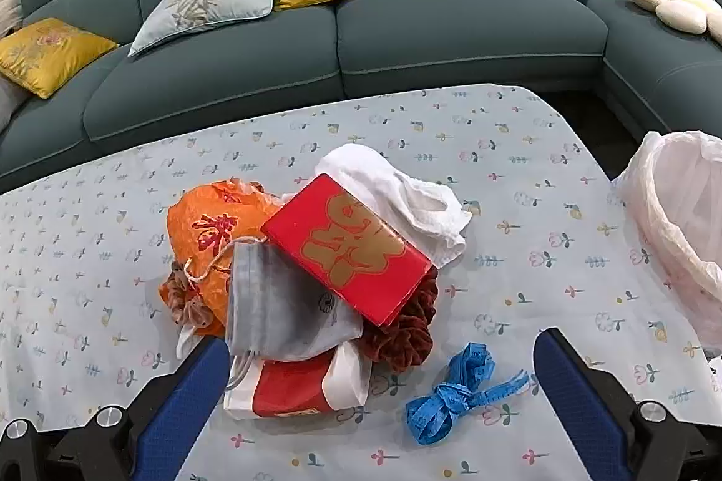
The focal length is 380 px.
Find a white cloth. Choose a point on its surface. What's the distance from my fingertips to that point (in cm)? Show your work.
Where the fingertips would meet: at (377, 323), depth ≈ 13.1 cm
White cloth: at (424, 213), depth ≈ 29.4 cm
Forward = object depth − fingertip depth = 29.4 − 13.1 = 16.3 cm
Right of the fingertips ≈ 3.6 cm
Down from the fingertips ≈ -4.3 cm
Straight-line distance = √(forward² + right² + down²) = √(16.3² + 3.6² + (-4.3)²) = 17.2 cm
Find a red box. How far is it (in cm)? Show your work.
Location: (323, 226)
Edges: (290, 200), (408, 298)
Span in pixels = √((408 − 290)² + (298 − 200)²) = 153 px
Actual span ≈ 9.2 cm
Distance from the camera = focal length × actual span / span in pixels = 380 × 9.2 / 153 = 22.8 cm
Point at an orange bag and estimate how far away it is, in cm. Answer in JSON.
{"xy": [219, 213], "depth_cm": 26.2}
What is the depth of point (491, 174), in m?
0.37
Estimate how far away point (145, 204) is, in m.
0.40
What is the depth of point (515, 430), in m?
0.22
